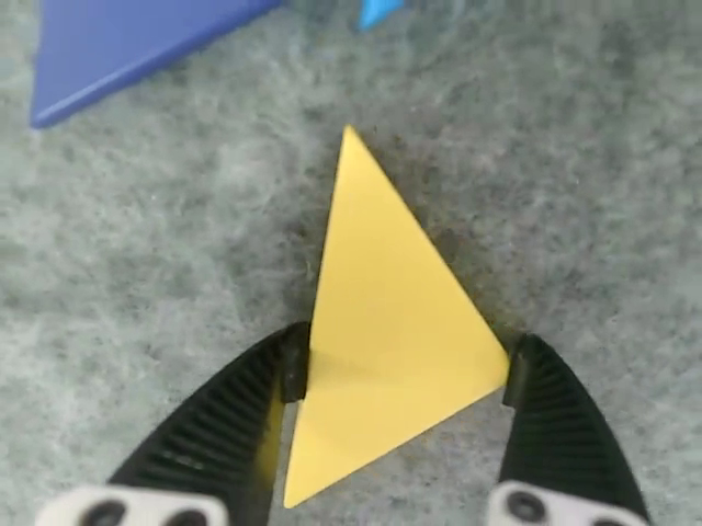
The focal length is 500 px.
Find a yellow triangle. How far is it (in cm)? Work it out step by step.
Pixel: (406, 351)
Edge pixels: (314, 316), (500, 346)
Apparent span = sqrt((500 - 314)**2 + (346 - 316)**2) = 188 px
True span ~ 4.2 cm
Depth = focal length * true span / apparent span = 500 * 4.2 / 188 = 11.2 cm
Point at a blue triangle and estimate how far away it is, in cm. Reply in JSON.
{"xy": [101, 44], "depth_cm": 8.9}
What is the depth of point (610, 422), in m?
0.126
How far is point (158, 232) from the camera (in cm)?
11.0
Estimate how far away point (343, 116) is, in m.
0.098
